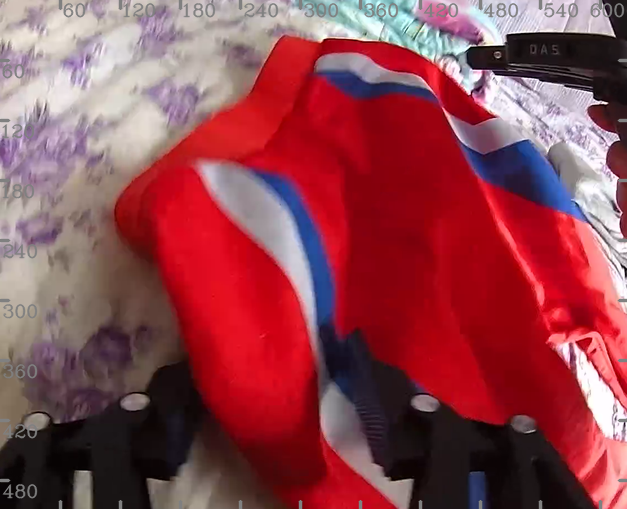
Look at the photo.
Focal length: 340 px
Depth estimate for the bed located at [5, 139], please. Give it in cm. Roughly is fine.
11 centimetres.
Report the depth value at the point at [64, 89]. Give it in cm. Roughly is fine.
15 centimetres.
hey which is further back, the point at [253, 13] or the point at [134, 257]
The point at [253, 13].
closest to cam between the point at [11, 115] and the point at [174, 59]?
The point at [11, 115].
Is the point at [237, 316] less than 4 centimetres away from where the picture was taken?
Nope.
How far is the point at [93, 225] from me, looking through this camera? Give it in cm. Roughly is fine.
12 centimetres.
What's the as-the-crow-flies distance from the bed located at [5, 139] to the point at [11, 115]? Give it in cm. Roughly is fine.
2 centimetres.
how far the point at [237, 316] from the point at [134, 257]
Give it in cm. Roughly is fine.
6 centimetres.
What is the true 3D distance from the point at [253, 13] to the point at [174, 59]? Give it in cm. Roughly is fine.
18 centimetres.
